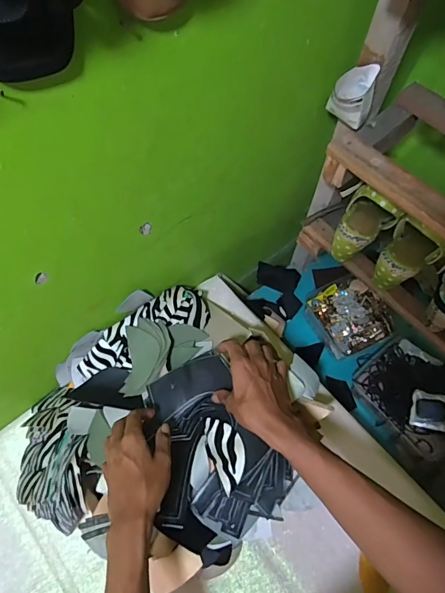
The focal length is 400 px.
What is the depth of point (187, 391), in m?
0.588
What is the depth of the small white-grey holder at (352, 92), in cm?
56.3
